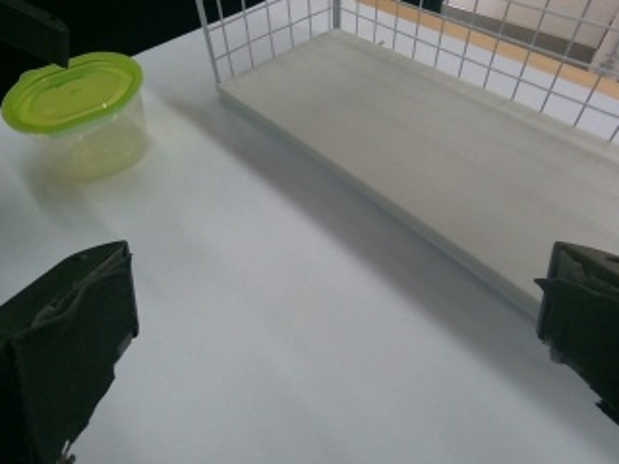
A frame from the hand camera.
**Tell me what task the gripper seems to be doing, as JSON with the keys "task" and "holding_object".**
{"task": "unclear; the open gripper is over a white table near a container and a wire-sided shelf", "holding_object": false}

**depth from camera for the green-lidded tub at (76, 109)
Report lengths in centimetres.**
29.7

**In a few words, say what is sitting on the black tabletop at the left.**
A lidded plastic container, but the tabletop is white.

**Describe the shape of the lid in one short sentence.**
The lid is a rounded oval.

